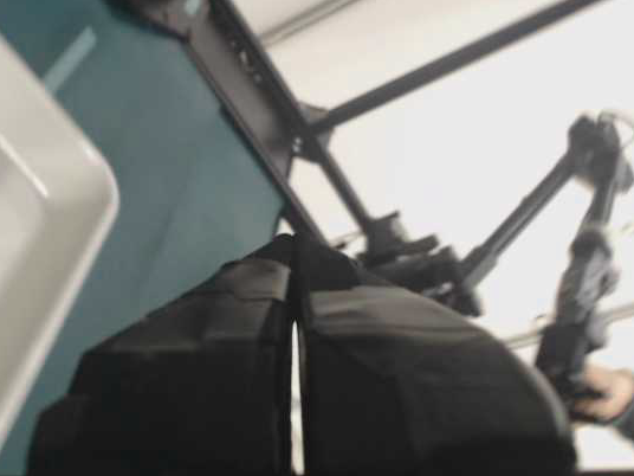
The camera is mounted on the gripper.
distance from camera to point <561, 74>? Somewhere near 1.38 metres.
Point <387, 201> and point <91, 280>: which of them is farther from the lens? Point <387, 201> sits farther back.
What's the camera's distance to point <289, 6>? Approximately 1.41 metres.
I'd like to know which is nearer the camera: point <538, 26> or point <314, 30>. Closer: point <538, 26>
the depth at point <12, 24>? About 0.54 metres.
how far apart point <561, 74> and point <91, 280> Close to 1.10 metres.
